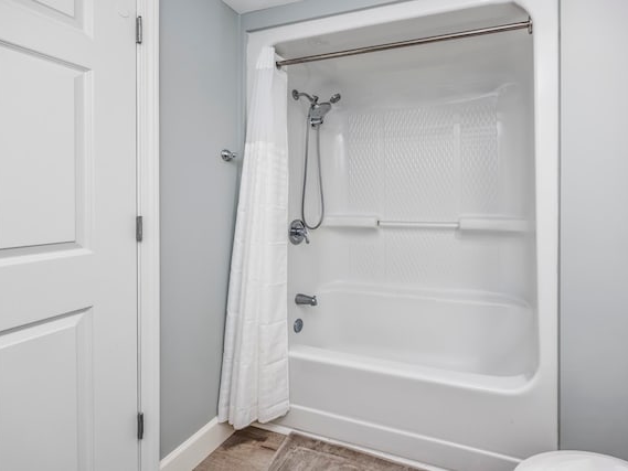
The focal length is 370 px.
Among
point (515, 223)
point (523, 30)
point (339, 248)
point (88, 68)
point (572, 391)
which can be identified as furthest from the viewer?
point (339, 248)

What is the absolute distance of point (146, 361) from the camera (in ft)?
4.59

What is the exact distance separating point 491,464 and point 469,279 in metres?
1.07

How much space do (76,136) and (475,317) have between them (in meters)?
2.16

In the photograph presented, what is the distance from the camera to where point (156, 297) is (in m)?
1.42

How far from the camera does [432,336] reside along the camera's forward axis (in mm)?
2318

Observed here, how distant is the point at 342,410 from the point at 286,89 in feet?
5.30

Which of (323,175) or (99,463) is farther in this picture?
(323,175)

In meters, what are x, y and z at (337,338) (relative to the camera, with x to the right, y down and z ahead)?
(0.16, 0.68, 2.49)

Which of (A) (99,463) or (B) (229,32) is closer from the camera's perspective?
(A) (99,463)

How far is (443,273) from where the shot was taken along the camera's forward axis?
239 cm

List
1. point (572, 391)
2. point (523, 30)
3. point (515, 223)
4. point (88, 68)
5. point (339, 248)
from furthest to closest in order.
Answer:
point (339, 248) → point (515, 223) → point (523, 30) → point (572, 391) → point (88, 68)

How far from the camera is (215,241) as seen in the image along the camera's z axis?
5.84 ft

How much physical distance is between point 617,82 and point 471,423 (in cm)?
143

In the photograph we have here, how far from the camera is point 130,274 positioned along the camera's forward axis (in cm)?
134

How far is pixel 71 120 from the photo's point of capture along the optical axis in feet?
3.68

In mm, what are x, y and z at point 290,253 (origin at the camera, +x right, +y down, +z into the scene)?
(-142, 109, 2308)

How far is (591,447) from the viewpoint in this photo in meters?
1.40

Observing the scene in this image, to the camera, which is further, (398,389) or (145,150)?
(398,389)

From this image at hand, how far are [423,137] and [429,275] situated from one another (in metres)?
0.90

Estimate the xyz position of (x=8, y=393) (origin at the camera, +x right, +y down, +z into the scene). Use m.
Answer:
(-0.81, 0.42, 1.01)

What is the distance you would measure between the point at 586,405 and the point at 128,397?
67.0 inches

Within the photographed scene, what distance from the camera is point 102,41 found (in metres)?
1.21
